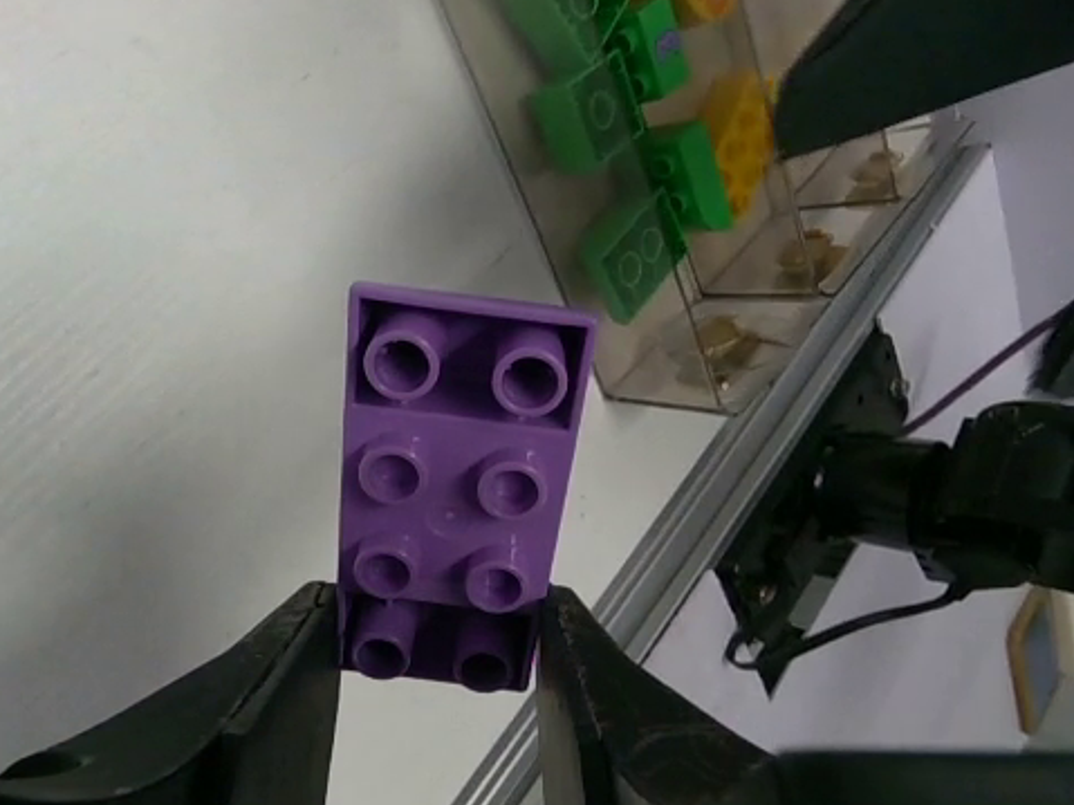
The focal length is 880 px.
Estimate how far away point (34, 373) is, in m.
0.232
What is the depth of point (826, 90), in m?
0.139
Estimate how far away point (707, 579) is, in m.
0.456
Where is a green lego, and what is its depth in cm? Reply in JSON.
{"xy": [563, 5], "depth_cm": 30.0}
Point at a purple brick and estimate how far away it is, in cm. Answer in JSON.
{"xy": [465, 384], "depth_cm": 12.0}
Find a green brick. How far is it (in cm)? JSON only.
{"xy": [678, 155], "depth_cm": 34.2}
